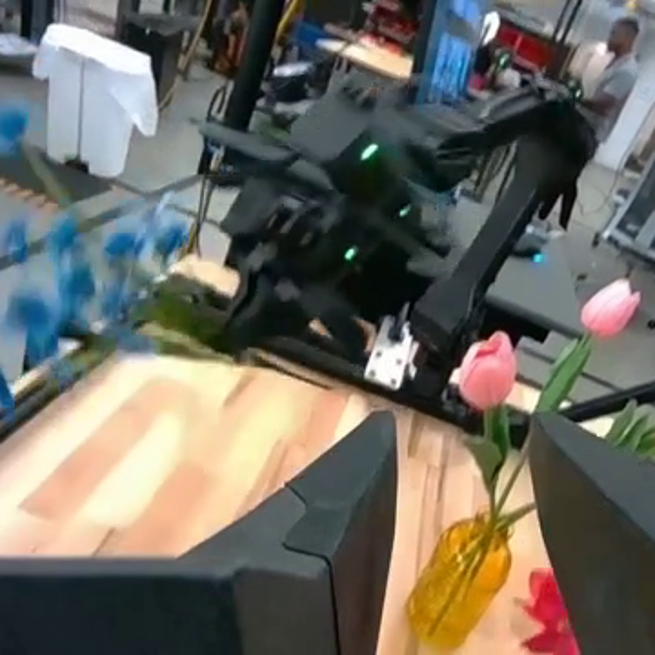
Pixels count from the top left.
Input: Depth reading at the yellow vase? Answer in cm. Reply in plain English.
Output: The camera sees the yellow vase at a depth of 48.2 centimeters.
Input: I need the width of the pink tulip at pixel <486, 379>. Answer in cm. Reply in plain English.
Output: The physical width of the pink tulip at pixel <486, 379> comes out to 3.4 centimeters.
